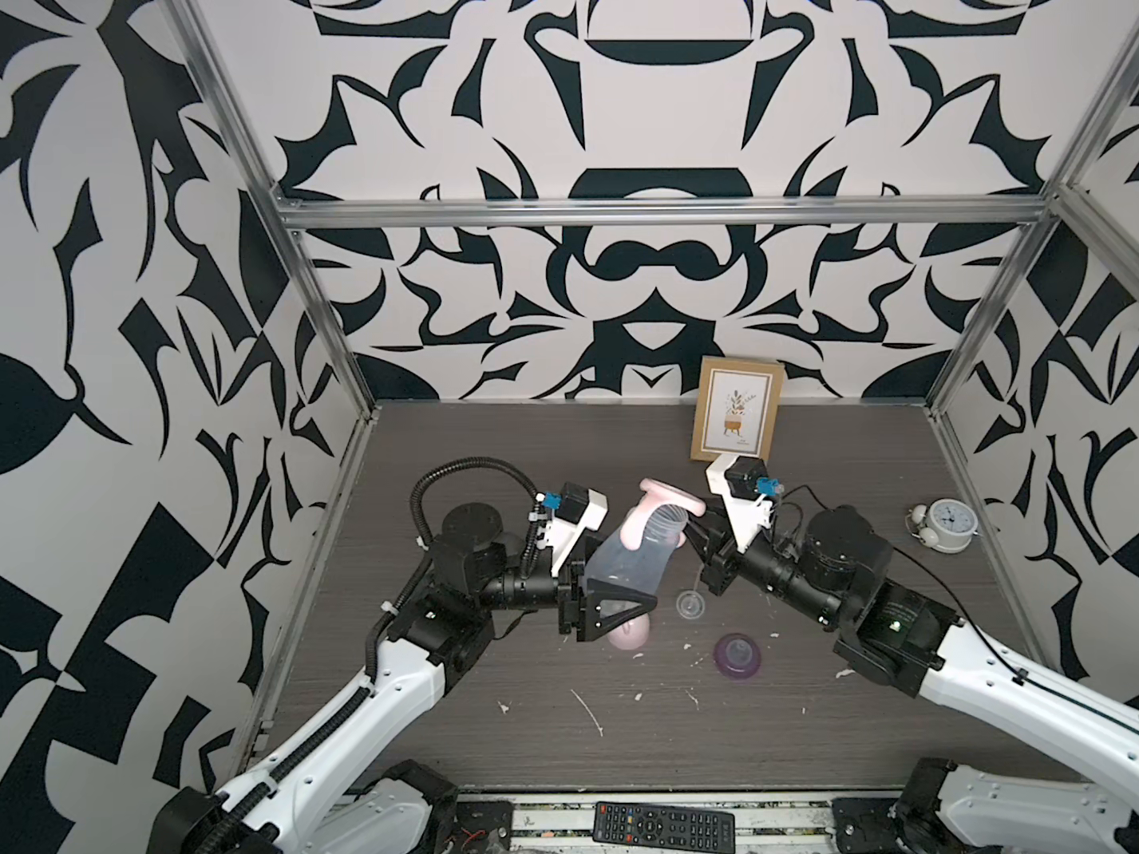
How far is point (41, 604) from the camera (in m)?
0.58
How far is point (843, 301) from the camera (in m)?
1.10
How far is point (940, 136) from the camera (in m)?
0.87
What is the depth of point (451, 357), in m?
1.18
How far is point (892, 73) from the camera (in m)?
0.81
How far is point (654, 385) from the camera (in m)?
1.25
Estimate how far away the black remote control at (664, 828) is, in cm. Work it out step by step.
Edges: (591, 821), (738, 834)
True size ≈ 18.1 cm
Size in the image = sqrt((738 - 591)^2 + (834 - 821)^2) = 148 px
Focal length ≈ 600 px
Distance from the camera = focal length * true size / size in the image = 600 * 18.1 / 148 = 73.4 cm
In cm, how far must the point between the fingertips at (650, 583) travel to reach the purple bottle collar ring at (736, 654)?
29.3
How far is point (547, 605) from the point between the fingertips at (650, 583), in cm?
11.4
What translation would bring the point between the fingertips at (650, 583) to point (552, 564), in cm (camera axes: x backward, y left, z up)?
4.3, 10.2, 2.7
